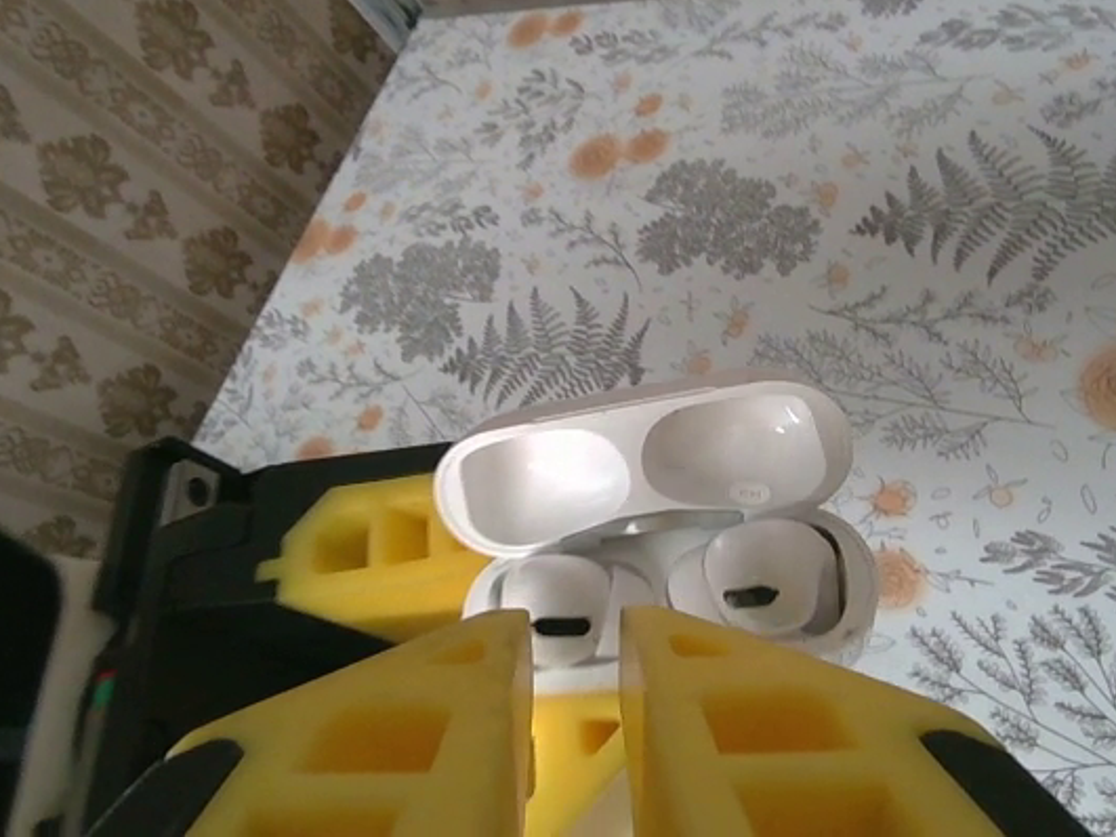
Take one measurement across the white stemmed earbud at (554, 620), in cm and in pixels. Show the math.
Physical size ~ 1.5 cm
Edges: (554, 554), (554, 665)
Size in pixels = 665 - 554 = 111 px
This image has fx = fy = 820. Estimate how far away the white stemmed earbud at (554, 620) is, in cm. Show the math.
Depth = focal length * physical size / size in pixels = 820 * 1.5 / 111 = 11.1 cm
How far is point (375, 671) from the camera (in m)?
0.075
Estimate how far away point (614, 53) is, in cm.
64.9
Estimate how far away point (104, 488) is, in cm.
70.1
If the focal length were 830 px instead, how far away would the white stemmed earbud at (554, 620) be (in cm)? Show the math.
Depth = focal length * physical size / size in pixels = 830 * 1.5 / 111 = 11.2 cm
